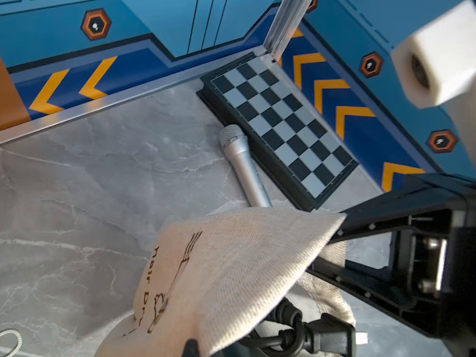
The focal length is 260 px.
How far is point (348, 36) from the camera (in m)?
0.544
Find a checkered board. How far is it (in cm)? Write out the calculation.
Pixel: (301, 155)
Edge pixels: (224, 66), (333, 190)
Size in the image = √((333 - 224)² + (190 - 66)²) = 165 px
Actual size ≈ 31.2 cm
Distance = focal length · actual size / size in the image = 260 · 31.2 / 165 = 49.2 cm
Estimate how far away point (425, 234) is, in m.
0.118
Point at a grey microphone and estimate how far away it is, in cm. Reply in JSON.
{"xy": [232, 139], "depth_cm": 44.7}
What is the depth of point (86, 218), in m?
0.381
